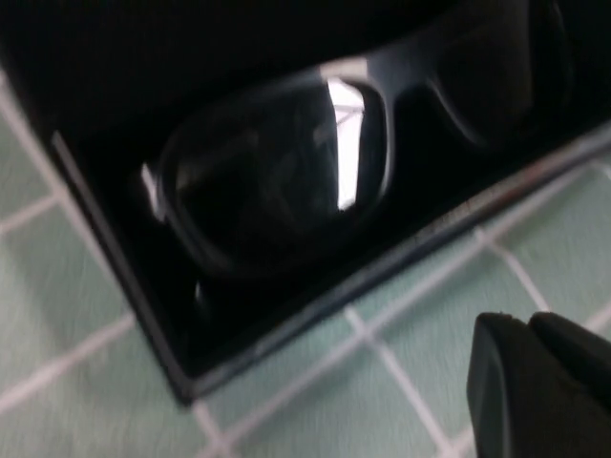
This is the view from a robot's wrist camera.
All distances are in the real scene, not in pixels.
How far would I have to move to get from the point at [521, 260] to the point at [405, 421] in a straight line? 5.4 cm.
How far would I have to move to get from the point at [27, 377] to the point at [94, 290] in a straight line? 3.1 cm.
How far would I have to move to get from the point at [237, 442] to the point at [404, 355] in a straight line? 4.7 cm.
Camera distance of the point at [521, 260]? 15.7 cm.
